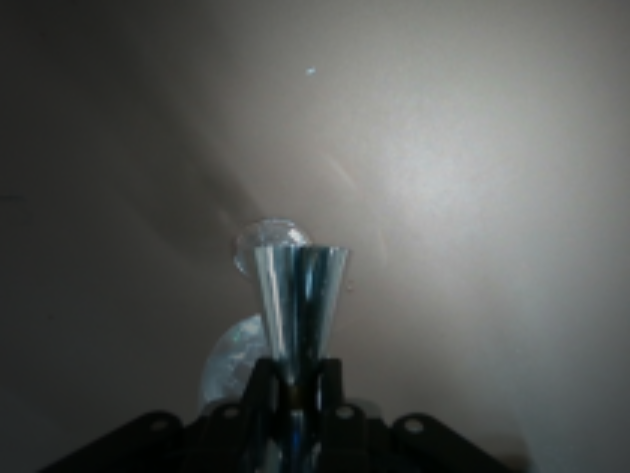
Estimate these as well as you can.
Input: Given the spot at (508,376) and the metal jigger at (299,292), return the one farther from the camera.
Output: the spot at (508,376)
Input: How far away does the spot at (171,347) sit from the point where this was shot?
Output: approximately 403mm
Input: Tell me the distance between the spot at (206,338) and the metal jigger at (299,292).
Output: approximately 299mm
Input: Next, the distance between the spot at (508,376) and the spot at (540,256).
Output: approximately 170mm
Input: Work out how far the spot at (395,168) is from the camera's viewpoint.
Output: approximately 321mm
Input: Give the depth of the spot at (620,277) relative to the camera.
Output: approximately 394mm
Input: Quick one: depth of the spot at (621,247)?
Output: approximately 375mm
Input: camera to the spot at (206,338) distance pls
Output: approximately 399mm
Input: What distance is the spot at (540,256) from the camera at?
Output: approximately 375mm
